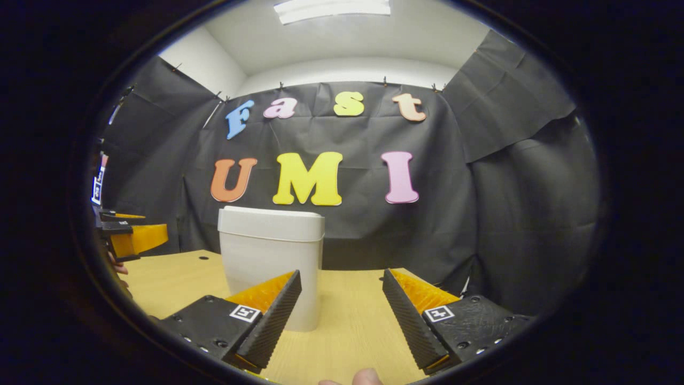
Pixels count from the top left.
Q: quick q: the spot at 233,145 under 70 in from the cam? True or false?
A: true
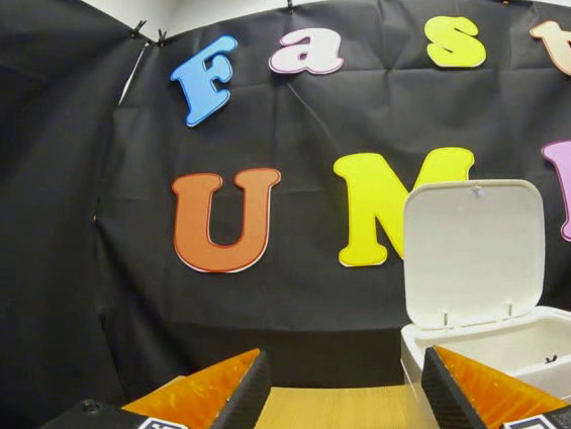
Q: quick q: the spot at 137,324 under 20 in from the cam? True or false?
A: false
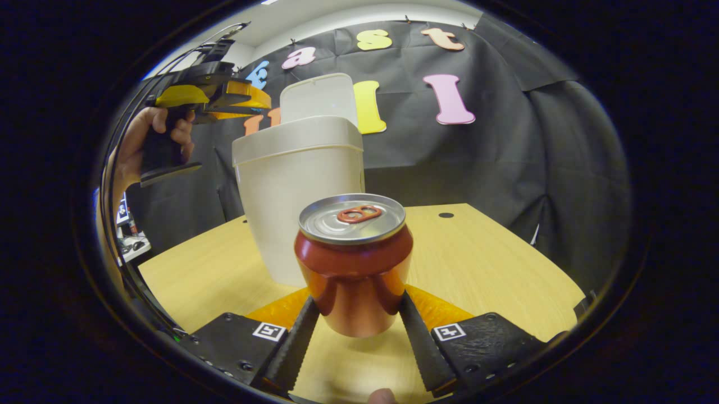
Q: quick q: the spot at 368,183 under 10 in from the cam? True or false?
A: false
